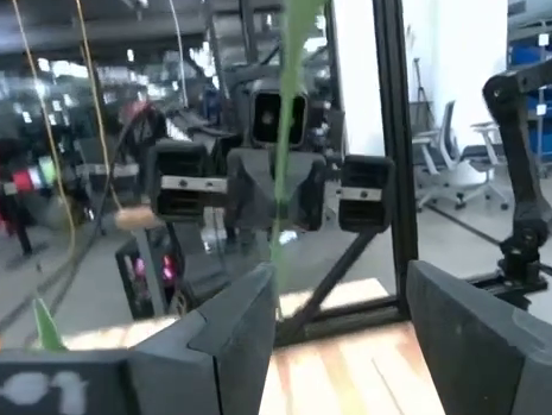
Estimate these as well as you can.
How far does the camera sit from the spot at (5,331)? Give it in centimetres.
265.1 cm
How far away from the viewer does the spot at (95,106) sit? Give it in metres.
4.079 m
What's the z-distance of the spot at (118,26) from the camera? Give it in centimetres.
388.0 cm
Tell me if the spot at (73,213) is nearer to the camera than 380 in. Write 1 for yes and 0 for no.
1
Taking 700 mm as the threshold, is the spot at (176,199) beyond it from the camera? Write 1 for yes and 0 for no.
0
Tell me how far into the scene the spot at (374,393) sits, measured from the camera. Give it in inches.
20.8 in
